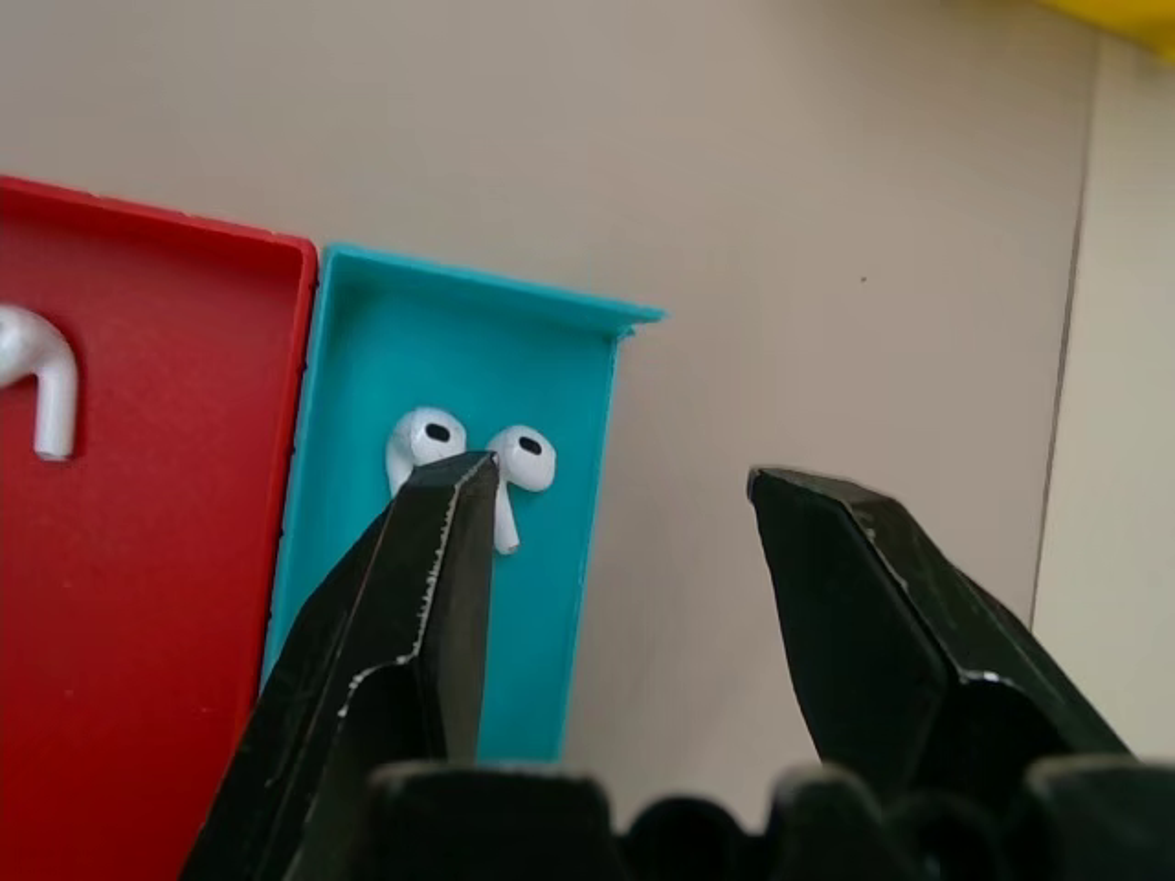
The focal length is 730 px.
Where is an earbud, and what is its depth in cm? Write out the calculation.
Pixel: (33, 349)
Edge pixels: (38, 316), (38, 454)
Apparent size = 454 − 316 = 138 px
Actual size ≈ 2.6 cm
Depth = focal length × actual size / apparent size = 730 × 2.6 / 138 = 13.8 cm
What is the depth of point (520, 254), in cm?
17.5
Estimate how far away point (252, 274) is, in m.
0.149
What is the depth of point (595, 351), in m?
0.171
